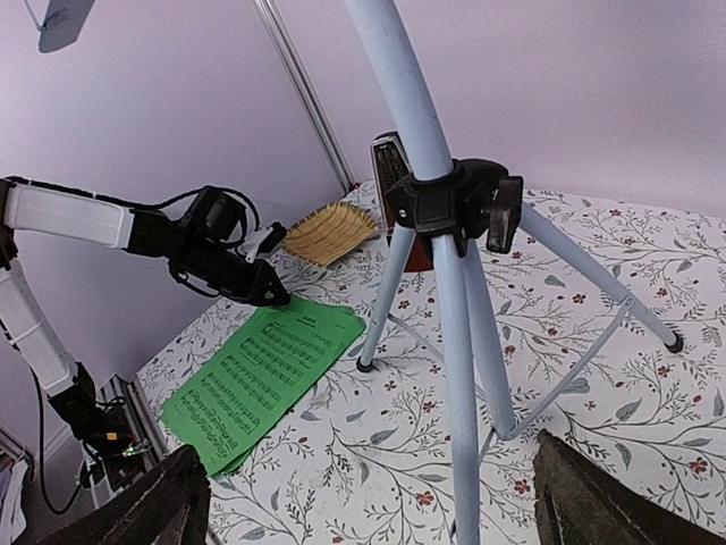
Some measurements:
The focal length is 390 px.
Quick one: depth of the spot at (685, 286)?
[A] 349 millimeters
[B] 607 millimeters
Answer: A
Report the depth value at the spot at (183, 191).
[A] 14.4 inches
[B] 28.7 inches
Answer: B
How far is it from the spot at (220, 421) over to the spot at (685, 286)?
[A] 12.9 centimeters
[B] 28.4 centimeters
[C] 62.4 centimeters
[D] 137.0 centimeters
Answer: C
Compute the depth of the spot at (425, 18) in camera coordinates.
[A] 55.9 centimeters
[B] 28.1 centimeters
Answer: A
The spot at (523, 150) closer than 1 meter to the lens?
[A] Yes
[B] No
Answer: A
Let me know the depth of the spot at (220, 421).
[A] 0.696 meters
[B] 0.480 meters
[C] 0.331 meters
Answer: B
